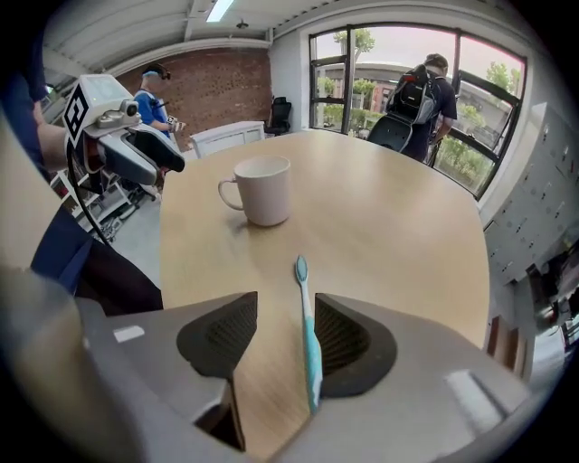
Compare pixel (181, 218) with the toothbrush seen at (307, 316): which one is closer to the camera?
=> The toothbrush seen at (307, 316) is nearer the lens.
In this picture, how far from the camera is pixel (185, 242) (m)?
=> The camera is 0.20 metres from pixel (185, 242).
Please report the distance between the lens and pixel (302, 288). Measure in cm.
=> About 14 centimetres from the camera.
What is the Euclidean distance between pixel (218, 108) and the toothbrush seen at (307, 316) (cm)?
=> About 364 centimetres apart.
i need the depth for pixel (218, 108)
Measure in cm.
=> Close to 216 centimetres.
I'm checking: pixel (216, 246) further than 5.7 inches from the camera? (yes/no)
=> Yes.
